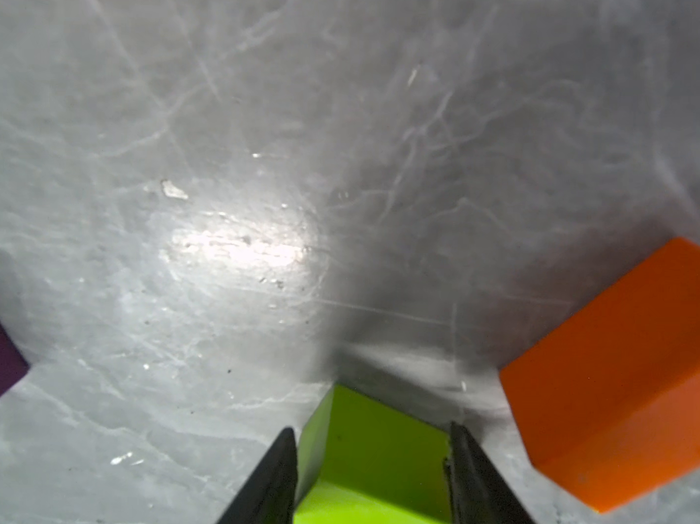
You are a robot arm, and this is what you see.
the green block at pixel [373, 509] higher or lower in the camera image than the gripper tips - lower
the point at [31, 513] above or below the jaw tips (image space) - below
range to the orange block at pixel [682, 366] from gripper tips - 3 inches
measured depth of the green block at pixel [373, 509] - 4 inches
